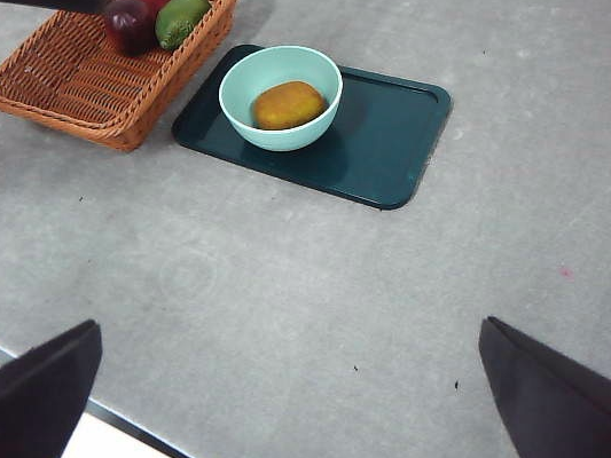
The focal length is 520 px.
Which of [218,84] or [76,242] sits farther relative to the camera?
[218,84]

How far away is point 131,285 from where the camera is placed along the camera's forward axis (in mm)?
459

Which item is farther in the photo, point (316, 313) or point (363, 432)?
point (316, 313)

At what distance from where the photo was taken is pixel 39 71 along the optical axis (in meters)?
0.578

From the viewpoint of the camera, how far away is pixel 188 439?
1.271 ft

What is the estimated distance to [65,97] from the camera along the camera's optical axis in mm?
591

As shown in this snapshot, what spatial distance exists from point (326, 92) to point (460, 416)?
0.315 m

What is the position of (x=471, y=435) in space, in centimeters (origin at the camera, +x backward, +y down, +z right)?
(-37.1, 14.4, 11.6)

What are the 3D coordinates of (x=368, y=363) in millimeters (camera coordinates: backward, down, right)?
(-405, 104, 48)

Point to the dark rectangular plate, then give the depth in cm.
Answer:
(384, 149), 51.2 cm

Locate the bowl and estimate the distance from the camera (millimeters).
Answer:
(248, 74), 526 millimeters

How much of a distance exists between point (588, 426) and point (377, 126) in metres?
0.465

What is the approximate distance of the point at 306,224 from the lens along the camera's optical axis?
47.8 cm

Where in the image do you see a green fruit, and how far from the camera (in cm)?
(180, 18), 56.9 cm

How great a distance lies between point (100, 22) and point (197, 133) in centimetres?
21.9

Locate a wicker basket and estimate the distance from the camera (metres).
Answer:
(87,80), 0.603 metres

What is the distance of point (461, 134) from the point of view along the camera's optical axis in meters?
0.517

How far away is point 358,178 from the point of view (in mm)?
497

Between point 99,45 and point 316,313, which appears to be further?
point 99,45

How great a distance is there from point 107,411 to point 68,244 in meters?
0.169

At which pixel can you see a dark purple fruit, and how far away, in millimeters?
(128, 22), 572 millimeters

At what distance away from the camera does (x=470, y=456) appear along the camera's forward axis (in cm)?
36.5
